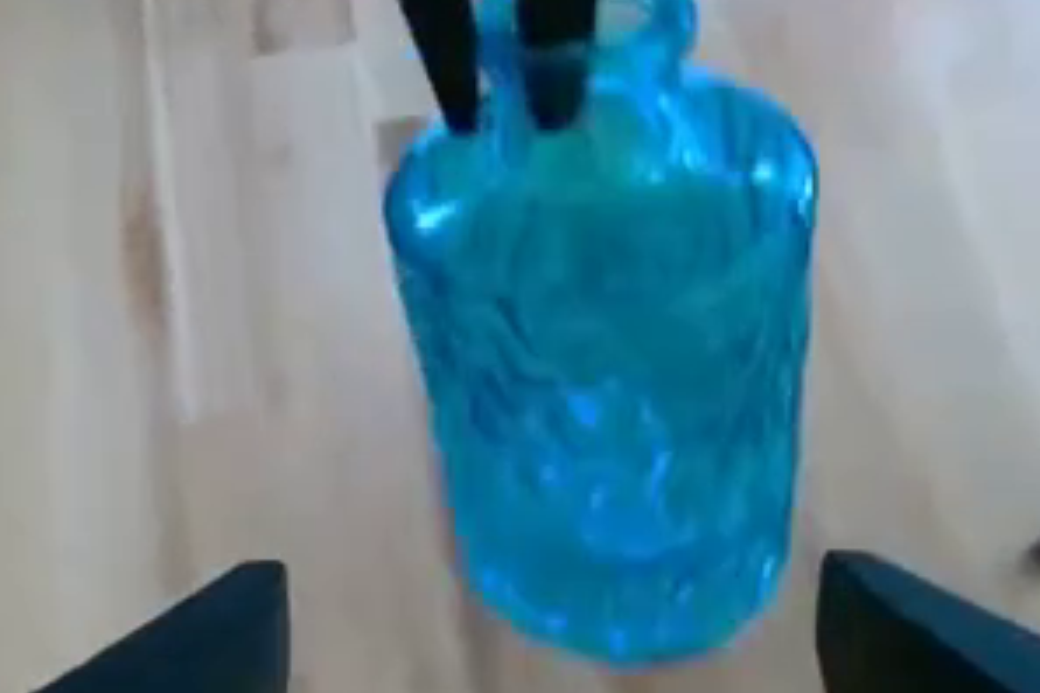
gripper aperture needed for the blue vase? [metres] 0.058m
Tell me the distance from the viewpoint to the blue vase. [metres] 0.153m
